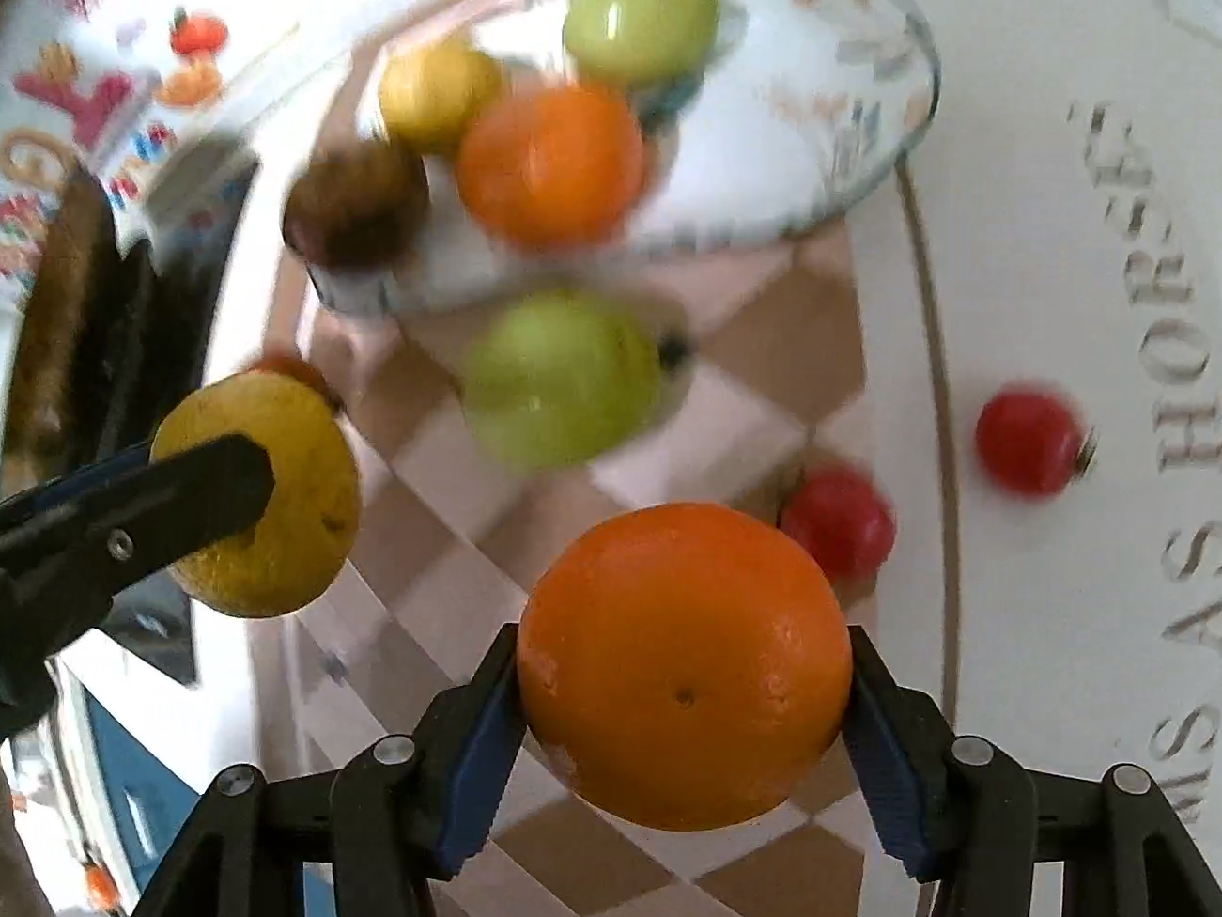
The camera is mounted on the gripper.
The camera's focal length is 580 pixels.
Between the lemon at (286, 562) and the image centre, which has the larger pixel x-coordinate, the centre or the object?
the centre
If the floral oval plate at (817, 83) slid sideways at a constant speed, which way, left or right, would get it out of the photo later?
left
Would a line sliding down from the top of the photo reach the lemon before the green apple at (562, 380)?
no
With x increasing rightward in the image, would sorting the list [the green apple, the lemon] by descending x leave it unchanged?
yes
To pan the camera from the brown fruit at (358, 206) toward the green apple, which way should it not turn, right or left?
left
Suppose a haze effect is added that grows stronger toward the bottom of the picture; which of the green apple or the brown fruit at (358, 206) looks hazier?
the green apple
